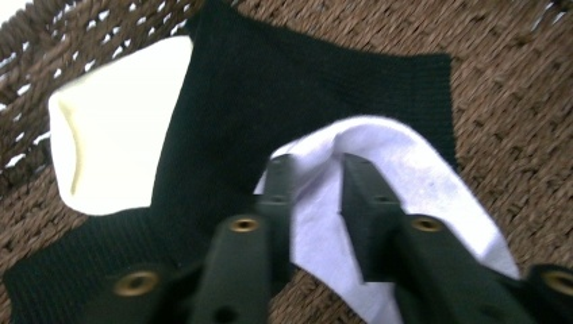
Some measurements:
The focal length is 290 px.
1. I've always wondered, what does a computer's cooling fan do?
It moves air through the computer to carry heat away from its parts.
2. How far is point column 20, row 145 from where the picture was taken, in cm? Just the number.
14.9
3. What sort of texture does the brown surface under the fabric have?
A coarse, woven texture
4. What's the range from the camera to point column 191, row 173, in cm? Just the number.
12.5
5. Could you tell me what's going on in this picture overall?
A dark gripper is reaching down over a few soft fabric items lying on a brown surface. One item is black, one is cream, and one is pale lavender. The gripper's fingers are at the lavender one.
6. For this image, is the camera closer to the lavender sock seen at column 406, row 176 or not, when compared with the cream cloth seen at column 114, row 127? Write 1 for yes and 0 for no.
1
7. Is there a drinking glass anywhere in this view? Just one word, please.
No
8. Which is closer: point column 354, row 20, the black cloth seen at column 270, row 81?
black cloth seen at column 270, row 81
